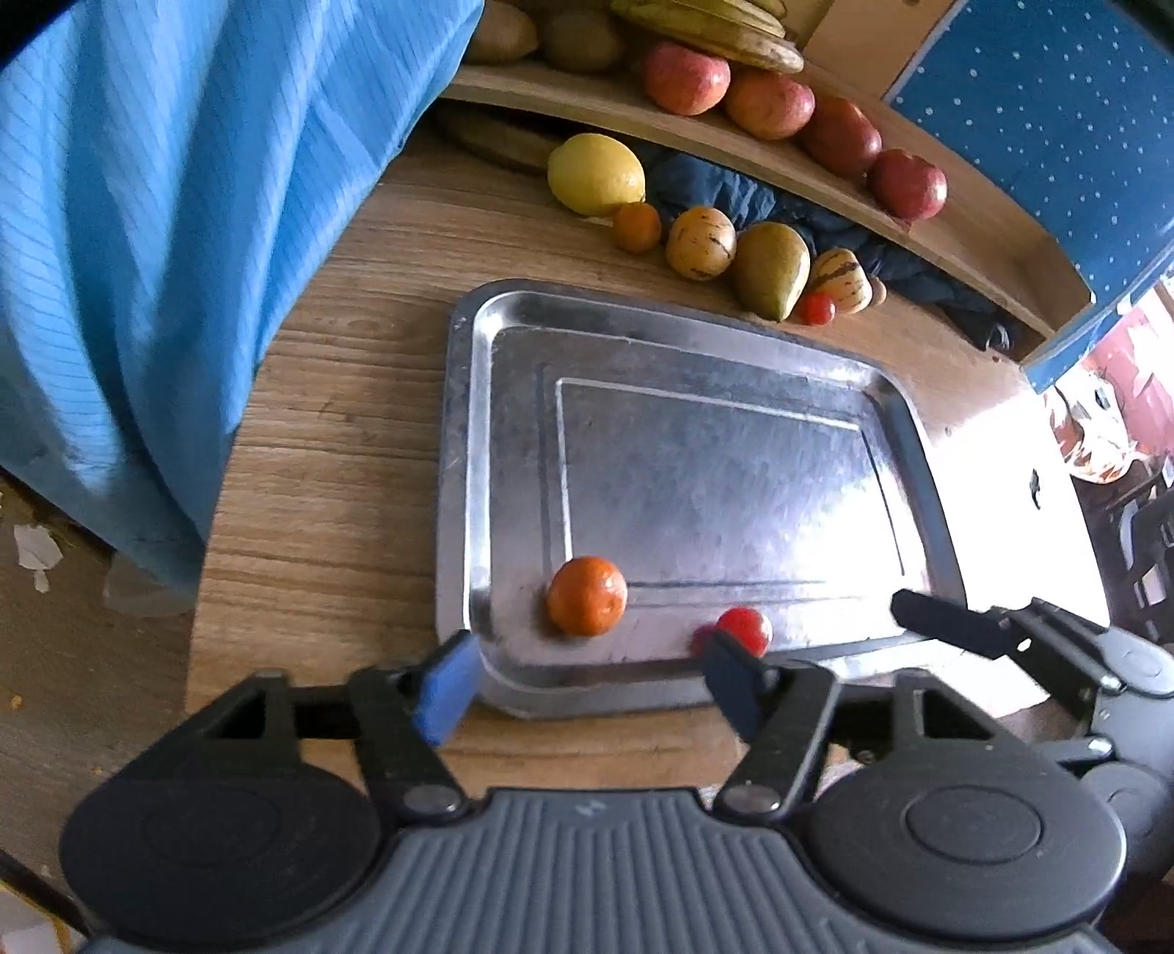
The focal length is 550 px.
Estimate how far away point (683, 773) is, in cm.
19.6
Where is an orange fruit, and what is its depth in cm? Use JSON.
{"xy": [588, 588], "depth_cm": 19.0}
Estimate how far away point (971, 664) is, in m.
0.269
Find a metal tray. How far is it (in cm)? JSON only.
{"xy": [731, 461], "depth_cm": 26.9}
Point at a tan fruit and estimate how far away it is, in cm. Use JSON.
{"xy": [772, 266], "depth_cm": 29.6}
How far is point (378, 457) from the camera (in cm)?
21.1
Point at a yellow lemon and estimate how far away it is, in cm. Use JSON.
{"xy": [593, 173], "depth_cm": 28.4}
